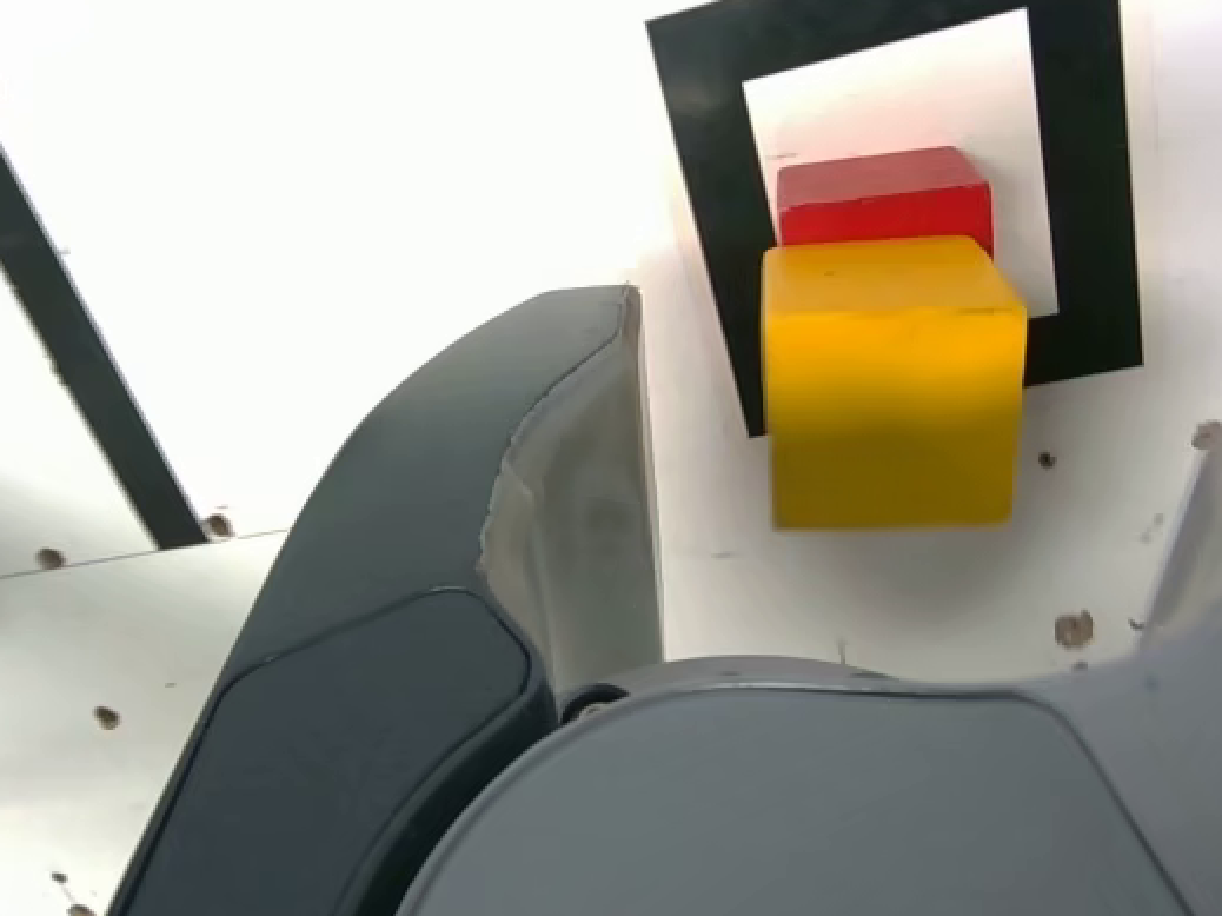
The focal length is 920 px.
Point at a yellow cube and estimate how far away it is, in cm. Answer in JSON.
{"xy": [895, 340], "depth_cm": 14.5}
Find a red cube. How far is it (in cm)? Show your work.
Position in the image: (921, 191)
Edges: (777, 191), (988, 203)
Span in the image = √((988 - 777)² + (203 - 191)²) = 211 px
Actual span ≈ 4.2 cm
Distance = focal length · actual span / span in the image = 920 · 4.2 / 211 = 18.3 cm
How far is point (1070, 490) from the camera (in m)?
0.237
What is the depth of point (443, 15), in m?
0.210
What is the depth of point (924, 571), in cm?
25.3
